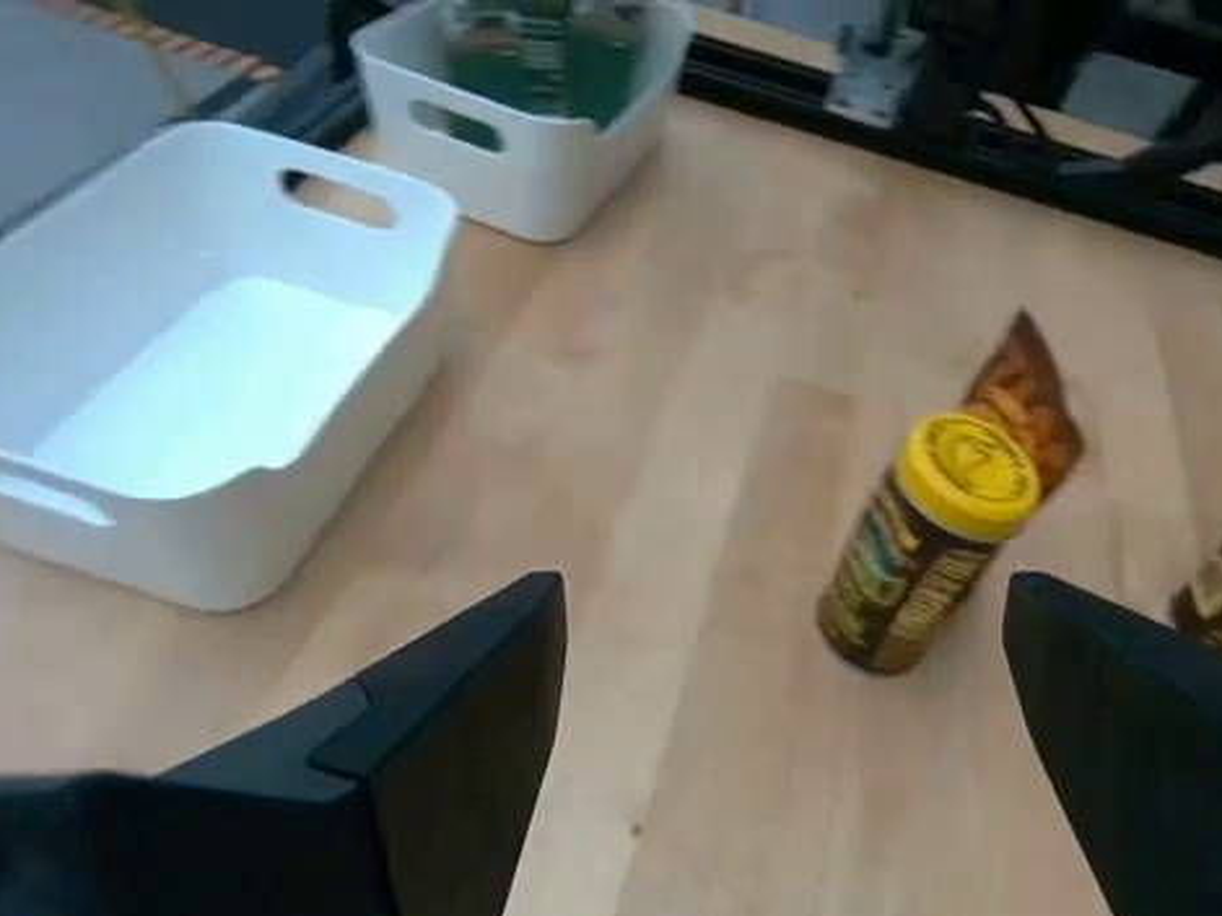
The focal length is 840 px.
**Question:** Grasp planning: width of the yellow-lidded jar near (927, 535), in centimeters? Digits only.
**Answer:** 4.5

